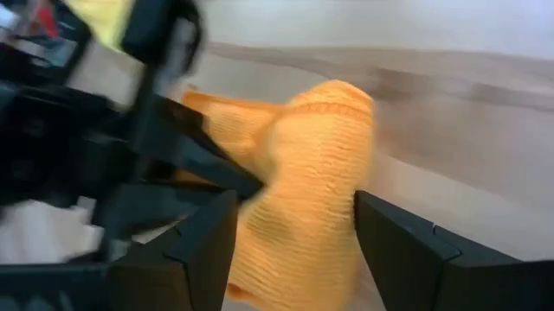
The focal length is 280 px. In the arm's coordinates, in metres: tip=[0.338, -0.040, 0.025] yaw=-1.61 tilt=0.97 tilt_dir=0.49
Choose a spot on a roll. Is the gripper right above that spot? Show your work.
Roll: pixel (316, 173)
Where the gripper would land: (303, 203)
Error right in the image ≈ 0.008 m
Error up in the image ≈ 0.010 m
Image right, in the arm's axes = (cos(yaw), sin(yaw)) = (cos(-1.61), sin(-1.61)) = (-0.039, -0.999)
Image up, in the arm's axes = (-sin(yaw), cos(yaw)) = (0.999, -0.039)
Move = error right * image right + error up * image up = 0.008 * (-0.039, -0.999) + 0.010 * (0.999, -0.039) = (0.010, -0.008) m
Goal = tip + move = (0.338, -0.040) + (0.010, -0.008) = (0.348, -0.048) m
Distance to move = sqrt(0.010^2 + (-0.008)^2) = 0.013 m
Lined up (within 0.02 m)? 0.013 < 0.02, so yes
